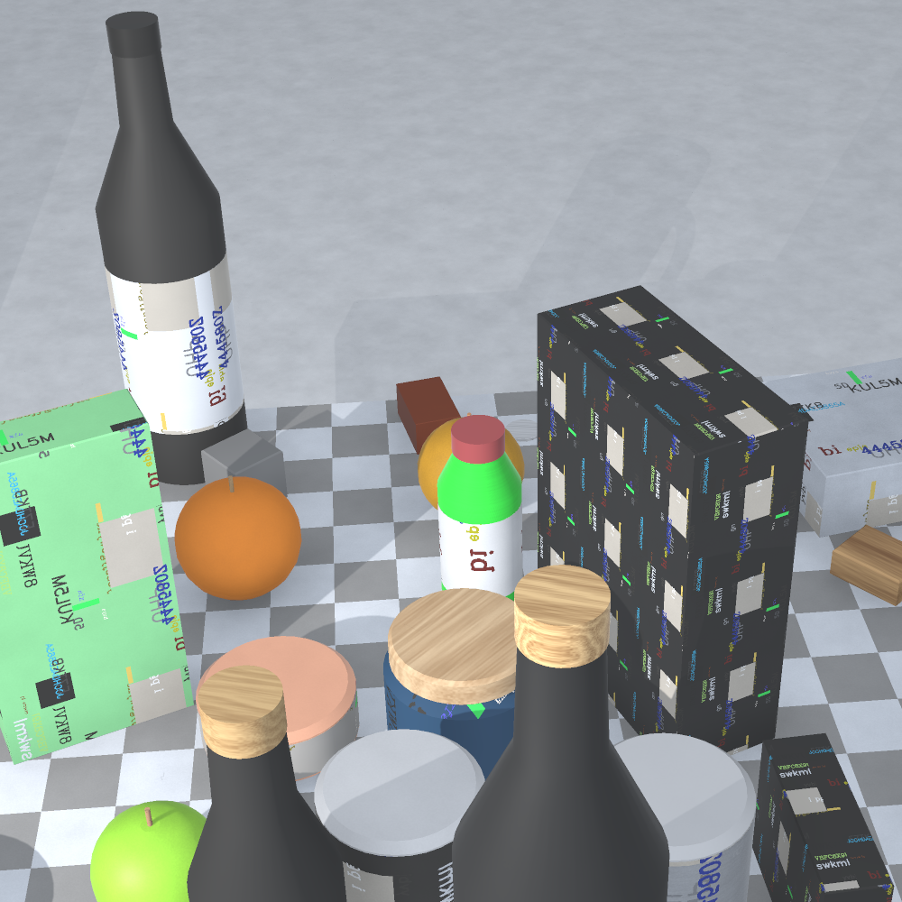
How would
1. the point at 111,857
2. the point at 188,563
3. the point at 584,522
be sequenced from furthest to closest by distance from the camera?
the point at 188,563
the point at 584,522
the point at 111,857

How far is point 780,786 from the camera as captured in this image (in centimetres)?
76.0

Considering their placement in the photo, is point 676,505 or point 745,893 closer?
point 745,893

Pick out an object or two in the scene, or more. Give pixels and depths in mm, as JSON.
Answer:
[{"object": "coin", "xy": [523, 429], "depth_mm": 1136}, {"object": "block", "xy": [424, 408], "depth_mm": 1120}]

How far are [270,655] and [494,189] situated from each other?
2.254 m

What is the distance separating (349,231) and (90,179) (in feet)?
1.844

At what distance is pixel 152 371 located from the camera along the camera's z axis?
3.444 ft

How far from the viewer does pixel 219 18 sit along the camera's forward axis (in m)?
3.871

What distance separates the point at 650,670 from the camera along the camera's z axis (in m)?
0.855

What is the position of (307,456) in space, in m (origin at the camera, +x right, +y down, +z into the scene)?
(-0.097, 0.004, 1.120)

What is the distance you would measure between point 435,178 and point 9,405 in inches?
38.79

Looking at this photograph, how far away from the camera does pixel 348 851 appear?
69.8 centimetres

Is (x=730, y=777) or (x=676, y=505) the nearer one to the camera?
(x=730, y=777)

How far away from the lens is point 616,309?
862mm

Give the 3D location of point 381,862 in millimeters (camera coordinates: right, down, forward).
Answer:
(-29, 171, 693)

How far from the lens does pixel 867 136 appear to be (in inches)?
126.51

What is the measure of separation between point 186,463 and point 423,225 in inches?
75.65

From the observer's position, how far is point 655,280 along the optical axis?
108.86 inches
